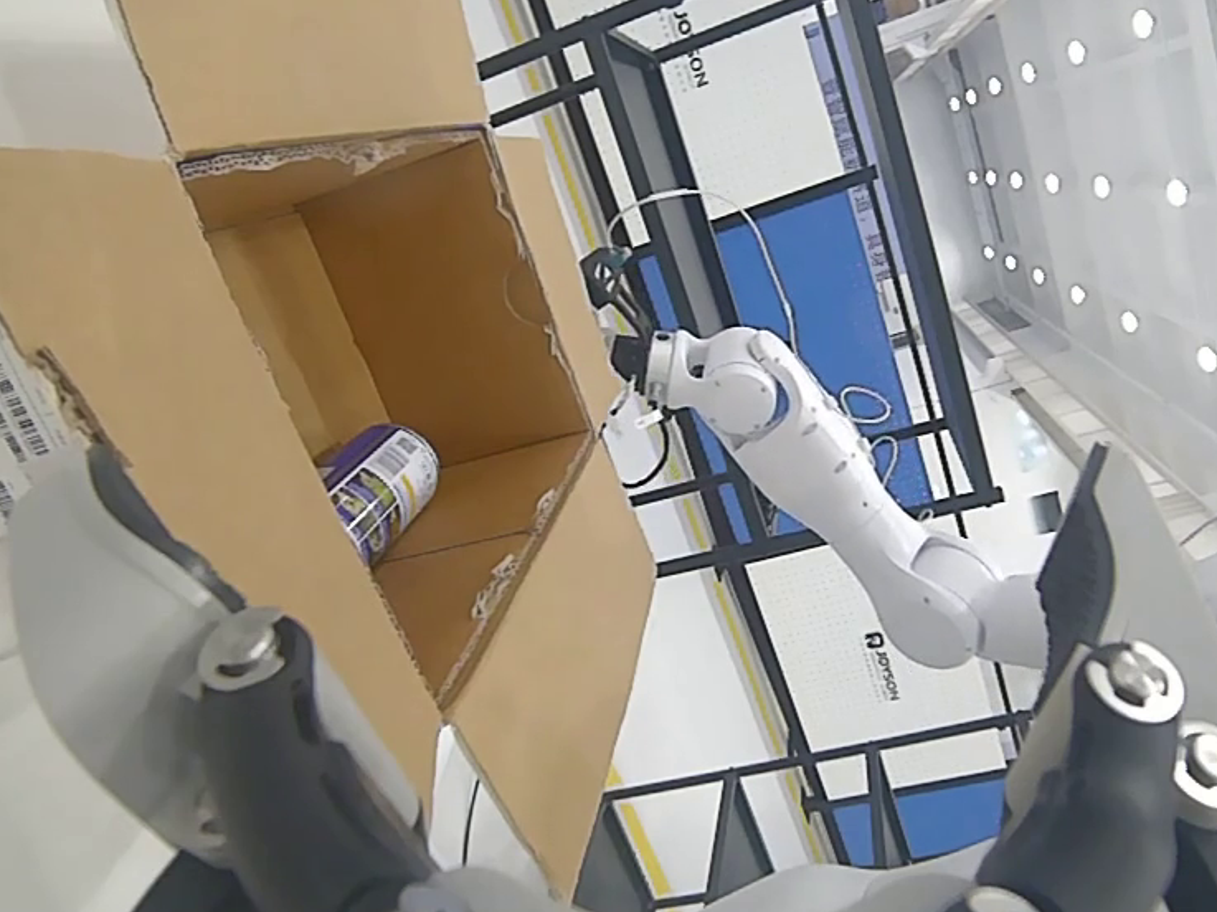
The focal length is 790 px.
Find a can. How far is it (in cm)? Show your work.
Position in the image: (382, 476)
Edge pixels: (342, 447), (413, 518)
Apparent size = sqrt((413 - 342)**2 + (518 - 447)**2) = 100 px
True size ~ 6.1 cm
Distance = focal length * true size / apparent size = 790 * 6.1 / 100 = 48.2 cm
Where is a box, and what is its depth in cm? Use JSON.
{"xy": [324, 258], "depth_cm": 56.3}
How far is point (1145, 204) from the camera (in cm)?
541.2
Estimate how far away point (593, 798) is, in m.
0.416
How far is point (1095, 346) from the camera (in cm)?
612.1
